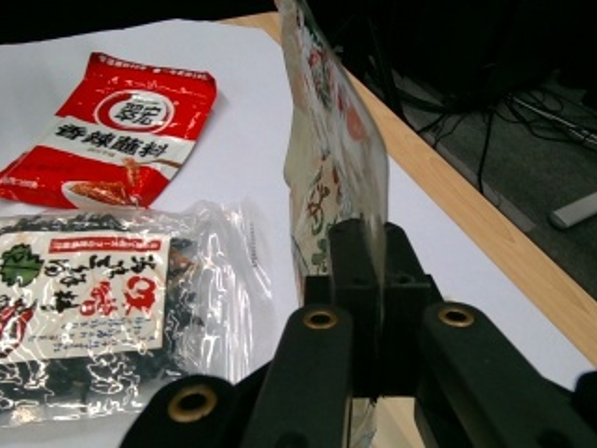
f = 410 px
Query: Find the depth of the spot at pixel 137,86. (in inches) Leave out the unit.
Result: 18.8
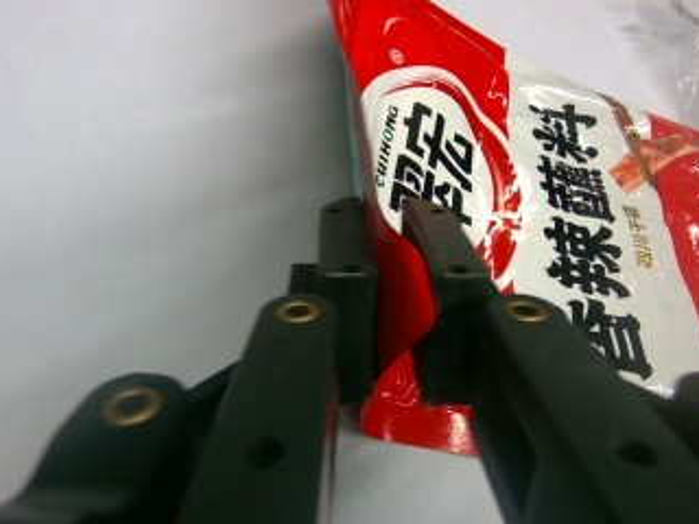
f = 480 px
Query: Find the depth of the spot at pixel 46,42. (in inches) Leave out the unit.
Result: 5.1
